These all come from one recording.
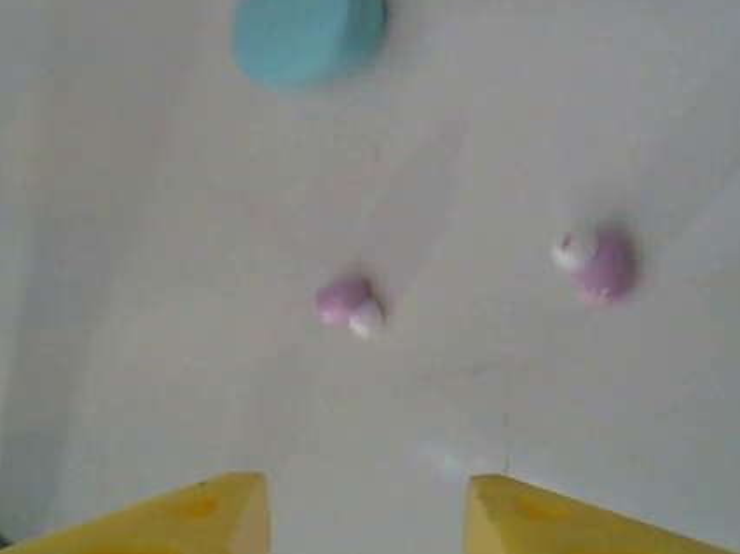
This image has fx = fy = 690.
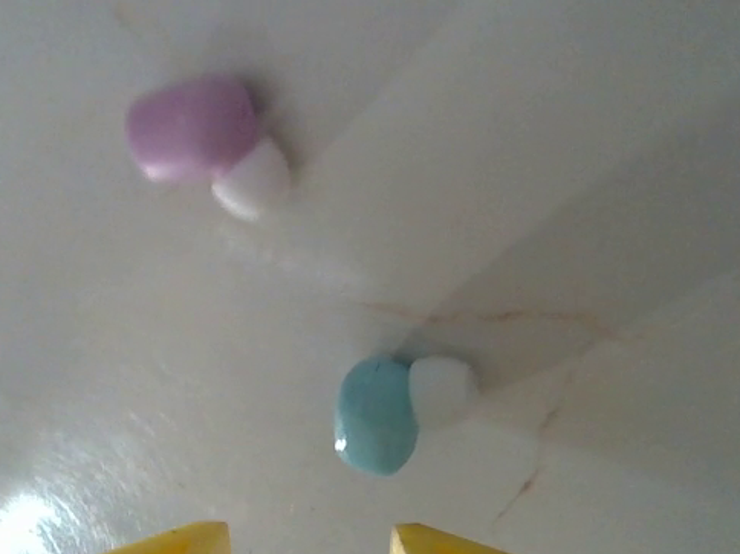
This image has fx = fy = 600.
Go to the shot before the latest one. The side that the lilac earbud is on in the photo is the right.
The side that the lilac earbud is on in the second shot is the left.
